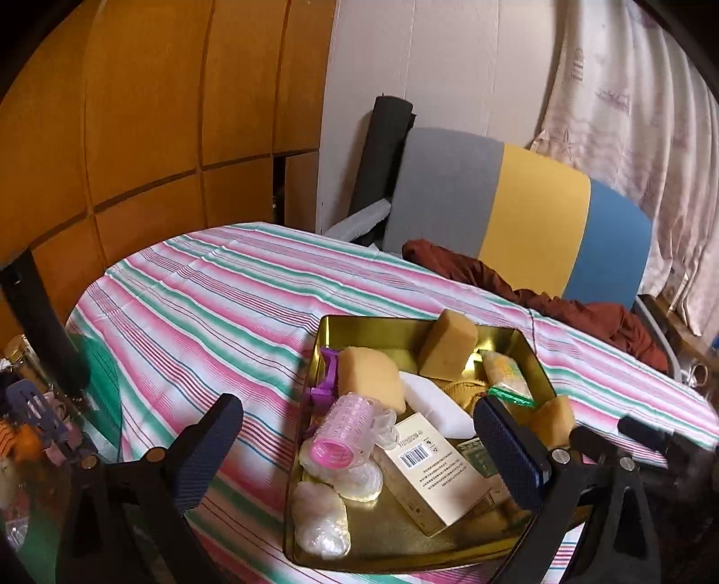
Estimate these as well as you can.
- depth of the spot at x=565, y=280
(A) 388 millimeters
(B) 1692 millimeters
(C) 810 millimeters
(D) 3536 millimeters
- C
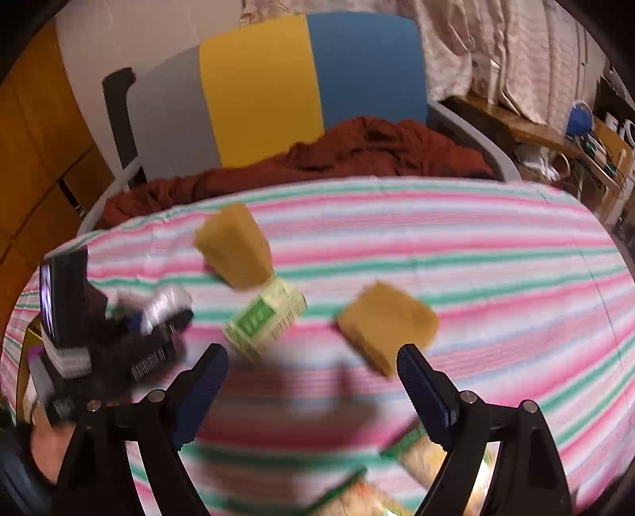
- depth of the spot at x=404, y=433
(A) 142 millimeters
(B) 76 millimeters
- A
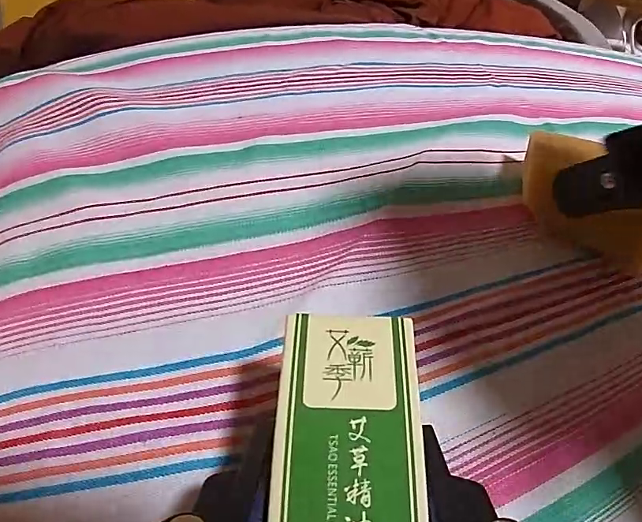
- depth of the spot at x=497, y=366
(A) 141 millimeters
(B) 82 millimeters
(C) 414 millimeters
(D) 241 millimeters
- A
